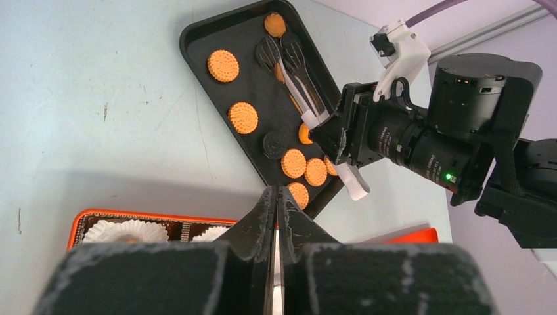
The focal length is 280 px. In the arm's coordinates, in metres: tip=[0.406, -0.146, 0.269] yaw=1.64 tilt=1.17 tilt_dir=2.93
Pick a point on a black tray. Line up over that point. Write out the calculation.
Black tray: at (230, 32)
Where the gripper would land: (167, 207)
Offset right in the image ≈ 0.072 m
Offset up in the image ≈ 0.273 m
Image right, in the arm's axes = (cos(yaw), sin(yaw)) = (cos(1.64), sin(1.64)) = (-0.069, 0.998)
Image up, in the arm's axes = (-sin(yaw), cos(yaw)) = (-0.998, -0.069)
Move = offset right × image right + offset up × image up = 0.072 × (-0.069, 0.998) + 0.273 × (-0.998, -0.069) = (-0.277, 0.053) m
New position = tip + move = (0.406, -0.146) + (-0.277, 0.053) = (0.129, -0.093) m
Length of the move = √((-0.277)² + 0.053²) = 0.282 m
Already lined up (within 0.02 m)? 0.282 ≥ 0.02, so no
